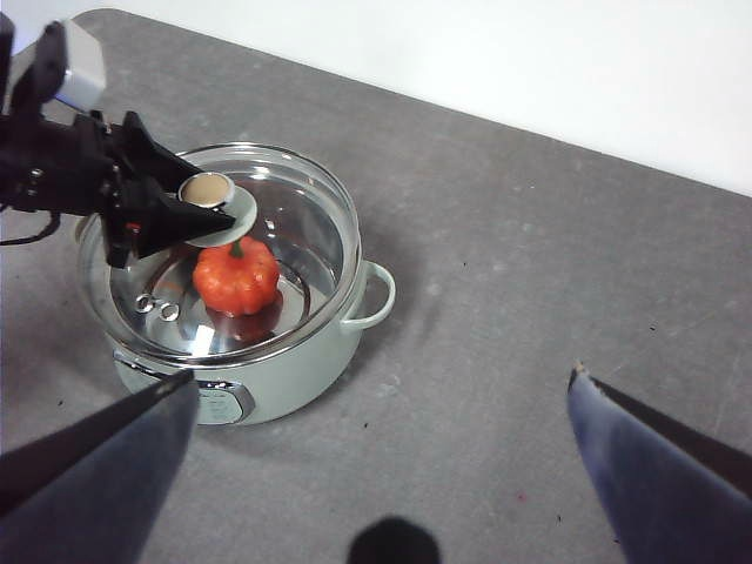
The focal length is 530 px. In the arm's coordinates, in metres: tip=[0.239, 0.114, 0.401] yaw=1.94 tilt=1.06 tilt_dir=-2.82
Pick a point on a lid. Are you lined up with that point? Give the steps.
Lid: pixel (149, 308)
Where the gripper would land if lowered straight down: below the picture
Offset right in the picture ≈ -0.196 m
Offset up in the picture ≈ 0.236 m
Picture right, in the arm's axes = (cos(yaw), sin(yaw)) = (cos(1.94), sin(1.94)) = (-0.361, 0.933)
Picture up, in the arm's axes = (-sin(yaw), cos(yaw)) = (-0.933, -0.361)
Move = offset right × picture right + offset up × picture up = -0.196 × (-0.361, 0.933) + 0.236 × (-0.933, -0.361) = (-0.149, -0.268) m
Goal = tip + move = (0.239, 0.114) + (-0.149, -0.268) = (0.090, -0.154) m
Distance to move = √((-0.149)² + (-0.268)²) = 0.307 m
Lined up (within 0.02 m)? 0.307 ≥ 0.02, so no
